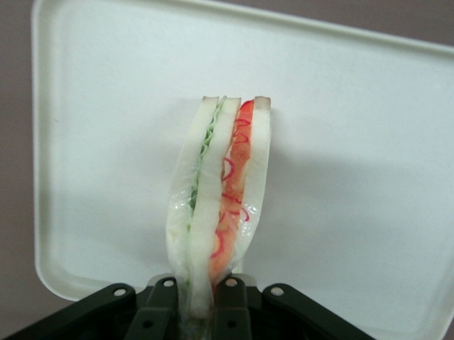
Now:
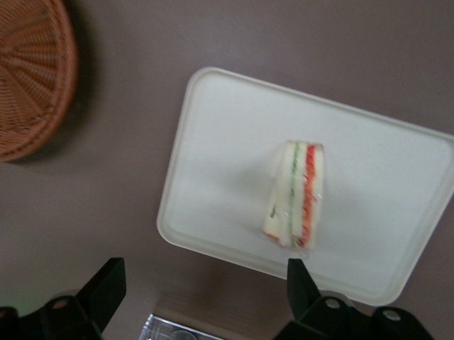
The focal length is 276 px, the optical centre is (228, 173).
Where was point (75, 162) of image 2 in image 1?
out of view
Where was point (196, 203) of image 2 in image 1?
[97, 229]
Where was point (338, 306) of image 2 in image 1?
on the gripper
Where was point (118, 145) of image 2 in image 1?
out of view
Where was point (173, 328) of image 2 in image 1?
out of view
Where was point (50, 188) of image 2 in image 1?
out of view
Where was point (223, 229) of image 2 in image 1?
[148, 264]
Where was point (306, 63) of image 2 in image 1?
out of view
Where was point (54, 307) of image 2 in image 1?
on the gripper
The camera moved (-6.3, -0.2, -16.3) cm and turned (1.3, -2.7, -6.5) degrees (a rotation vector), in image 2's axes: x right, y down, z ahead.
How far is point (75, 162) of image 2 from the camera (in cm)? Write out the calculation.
Same point in image 1: out of view, so can't triangulate
Depth ~ 42.0 cm
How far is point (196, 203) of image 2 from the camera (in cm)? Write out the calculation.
Same point in image 1: (97, 229)
Lens distortion: small
Corrected for the turn = (97, 229) rotated by (-1.3, 2.7, 6.5) degrees = (106, 220)
Parallax in x = 106 - 196 = -90 px
Pixels from centre = 106 - 228 = -122 px
Depth = (focal length * move right - pixels from centre * move ahead) / parallax = (276 * (-6.3) - (-122) * (-16.3)) / (-90) = (-1738.8 - 1988.6) / (-90) = -3727.4 / (-90) = 41.4 cm
